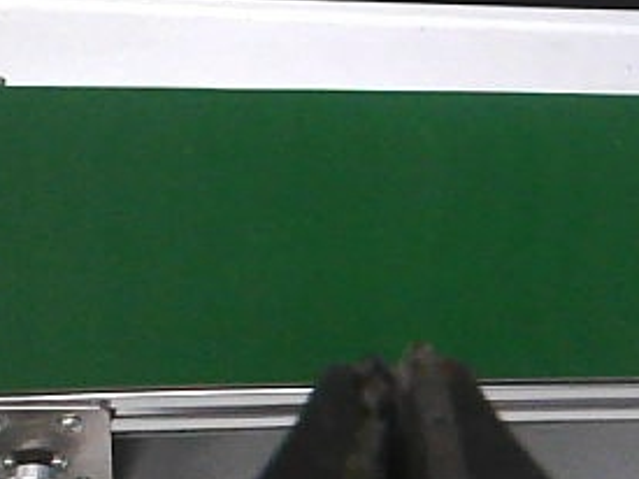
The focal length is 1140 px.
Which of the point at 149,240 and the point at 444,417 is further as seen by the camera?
the point at 149,240

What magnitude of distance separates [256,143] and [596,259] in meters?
0.14

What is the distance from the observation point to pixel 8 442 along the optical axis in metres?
0.38

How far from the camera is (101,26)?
60.3 centimetres

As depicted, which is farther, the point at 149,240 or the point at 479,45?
the point at 479,45

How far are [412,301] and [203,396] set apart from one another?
80mm

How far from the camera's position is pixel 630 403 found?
15.18 inches

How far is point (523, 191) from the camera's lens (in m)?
0.44

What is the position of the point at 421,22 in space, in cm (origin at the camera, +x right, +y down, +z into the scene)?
(5.7, -12.1, 62.5)

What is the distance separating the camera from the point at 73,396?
0.37 metres

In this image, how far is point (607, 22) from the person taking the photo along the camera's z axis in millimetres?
635

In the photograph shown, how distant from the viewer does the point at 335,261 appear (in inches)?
16.13

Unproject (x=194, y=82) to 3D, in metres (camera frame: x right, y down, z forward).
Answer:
(-0.063, -0.079, 0.577)

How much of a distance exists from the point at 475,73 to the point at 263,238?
22.7 centimetres

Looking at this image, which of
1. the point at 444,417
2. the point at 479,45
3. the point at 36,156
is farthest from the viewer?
the point at 479,45

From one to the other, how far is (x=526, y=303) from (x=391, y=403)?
0.30 meters

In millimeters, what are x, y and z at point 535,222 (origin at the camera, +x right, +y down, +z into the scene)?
(82, -7, 428)

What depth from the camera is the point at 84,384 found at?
370 millimetres

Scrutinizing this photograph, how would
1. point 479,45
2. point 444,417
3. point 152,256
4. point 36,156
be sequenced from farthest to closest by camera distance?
point 479,45 → point 36,156 → point 152,256 → point 444,417

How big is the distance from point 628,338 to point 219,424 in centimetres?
14.2

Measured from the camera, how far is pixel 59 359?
37.5cm

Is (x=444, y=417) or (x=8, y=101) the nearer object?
(x=444, y=417)

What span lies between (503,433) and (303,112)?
373mm
